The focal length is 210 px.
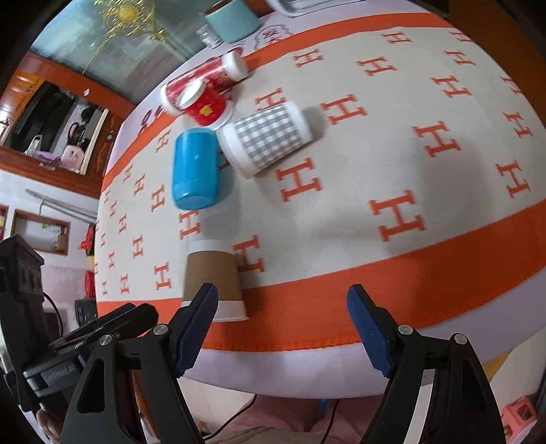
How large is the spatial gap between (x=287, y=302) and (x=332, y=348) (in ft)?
0.24

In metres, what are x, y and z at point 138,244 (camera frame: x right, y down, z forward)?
(-0.319, 0.021, 0.387)

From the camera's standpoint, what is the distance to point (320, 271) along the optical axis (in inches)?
8.76

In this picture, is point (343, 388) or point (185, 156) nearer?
point (343, 388)

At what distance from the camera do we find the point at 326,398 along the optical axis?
19.5cm

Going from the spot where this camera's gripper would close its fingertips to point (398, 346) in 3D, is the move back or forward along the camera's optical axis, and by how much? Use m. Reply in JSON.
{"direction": "back", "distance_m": 0.057}

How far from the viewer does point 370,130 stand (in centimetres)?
22.1

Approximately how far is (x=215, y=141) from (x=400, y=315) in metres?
0.33

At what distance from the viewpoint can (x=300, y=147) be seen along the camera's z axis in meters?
0.26

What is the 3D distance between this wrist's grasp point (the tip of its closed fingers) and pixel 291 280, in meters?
0.11

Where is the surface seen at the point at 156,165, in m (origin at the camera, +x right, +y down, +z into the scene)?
(-0.290, -0.160, 0.404)

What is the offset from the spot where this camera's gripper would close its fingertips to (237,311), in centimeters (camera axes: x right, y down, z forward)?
(-4.9, 4.6, 8.3)

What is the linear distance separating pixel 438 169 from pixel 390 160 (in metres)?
0.06

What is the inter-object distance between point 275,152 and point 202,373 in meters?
0.34

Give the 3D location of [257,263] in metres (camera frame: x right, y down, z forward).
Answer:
(-0.030, 0.035, 0.255)

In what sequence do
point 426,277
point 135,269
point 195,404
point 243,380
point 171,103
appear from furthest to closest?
point 195,404 > point 135,269 > point 171,103 > point 243,380 > point 426,277

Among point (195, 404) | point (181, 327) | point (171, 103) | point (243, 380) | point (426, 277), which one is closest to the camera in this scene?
point (181, 327)

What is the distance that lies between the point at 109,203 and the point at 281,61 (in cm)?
66.0

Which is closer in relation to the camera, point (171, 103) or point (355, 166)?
point (355, 166)

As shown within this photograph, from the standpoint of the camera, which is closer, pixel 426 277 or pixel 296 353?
pixel 426 277

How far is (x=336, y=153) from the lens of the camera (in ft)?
0.77

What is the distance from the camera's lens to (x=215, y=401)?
104.1 centimetres

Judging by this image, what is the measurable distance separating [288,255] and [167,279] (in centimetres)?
23.3

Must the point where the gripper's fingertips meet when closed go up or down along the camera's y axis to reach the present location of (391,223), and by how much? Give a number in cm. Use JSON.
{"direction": "up", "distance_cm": 4.8}

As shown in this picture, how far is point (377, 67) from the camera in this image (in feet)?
0.74

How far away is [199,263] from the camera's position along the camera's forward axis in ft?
0.71

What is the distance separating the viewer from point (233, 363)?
9.78 inches
